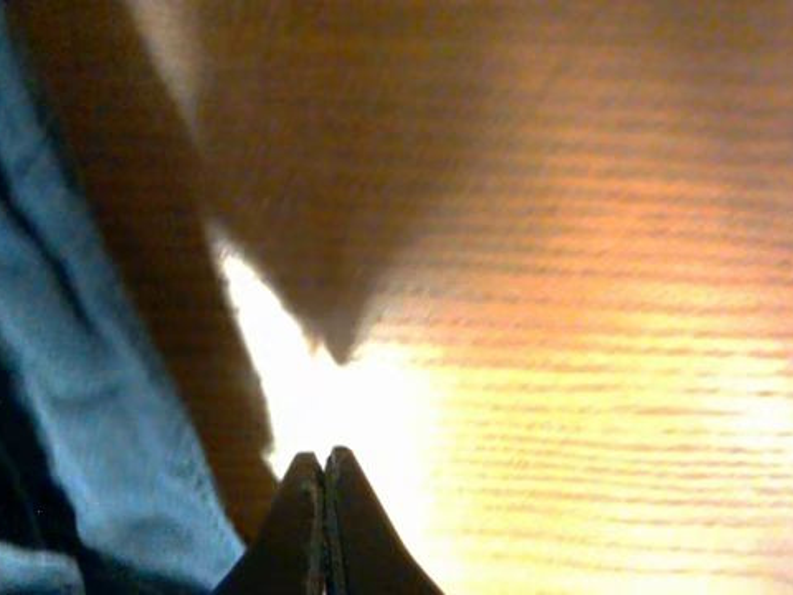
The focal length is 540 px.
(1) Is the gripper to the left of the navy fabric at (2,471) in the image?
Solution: Nope.
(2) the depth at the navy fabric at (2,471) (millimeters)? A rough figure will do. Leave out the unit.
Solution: 118
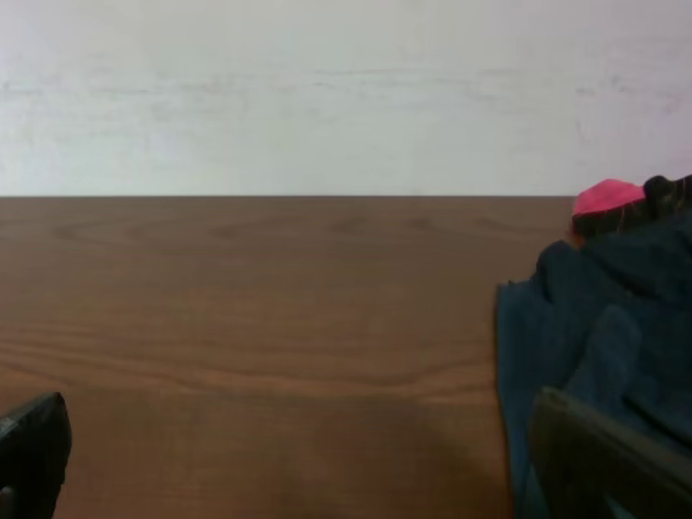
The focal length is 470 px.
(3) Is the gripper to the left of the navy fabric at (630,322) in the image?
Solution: Yep.
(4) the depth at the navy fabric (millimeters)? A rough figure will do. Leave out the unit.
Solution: 307
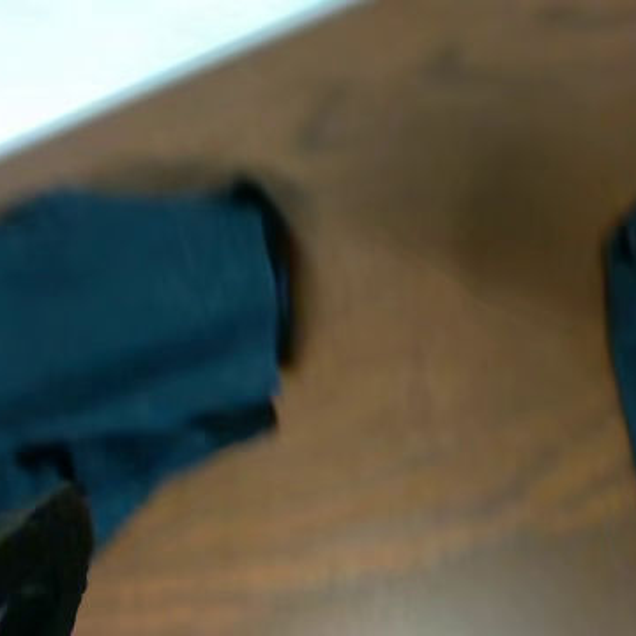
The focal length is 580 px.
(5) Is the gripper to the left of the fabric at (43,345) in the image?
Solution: Nope.
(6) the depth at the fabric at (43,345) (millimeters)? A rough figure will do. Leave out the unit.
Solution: 328
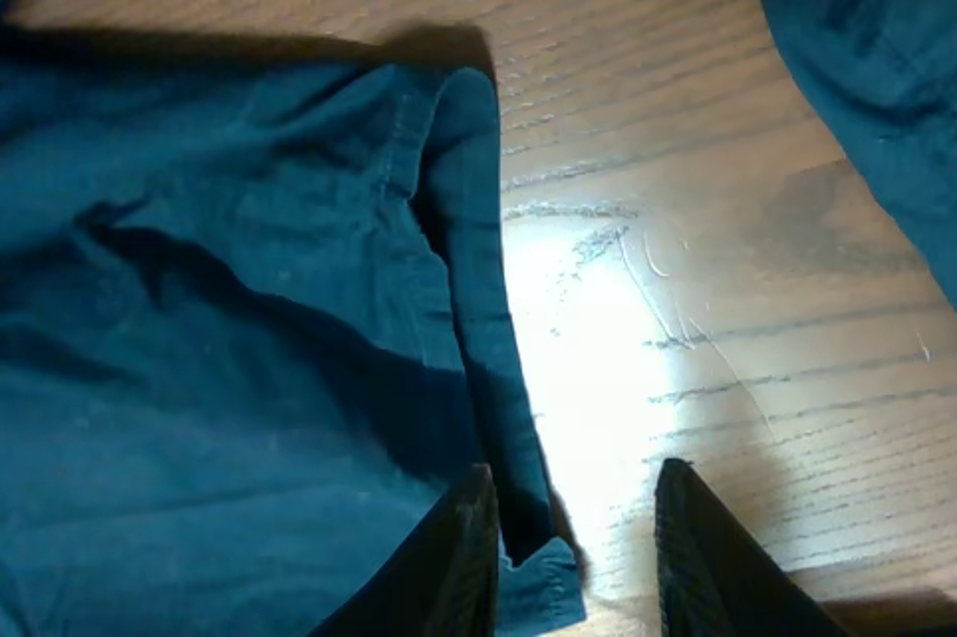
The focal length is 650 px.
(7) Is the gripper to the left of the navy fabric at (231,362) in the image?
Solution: Nope.
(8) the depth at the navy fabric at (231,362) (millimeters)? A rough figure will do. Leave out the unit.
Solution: 245
